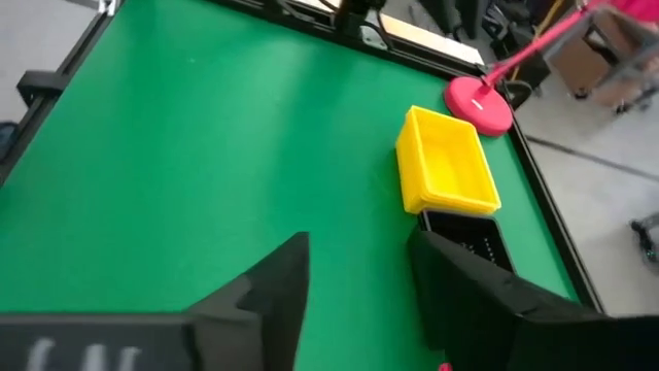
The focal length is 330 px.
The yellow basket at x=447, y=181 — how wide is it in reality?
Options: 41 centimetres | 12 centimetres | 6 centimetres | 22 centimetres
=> 12 centimetres
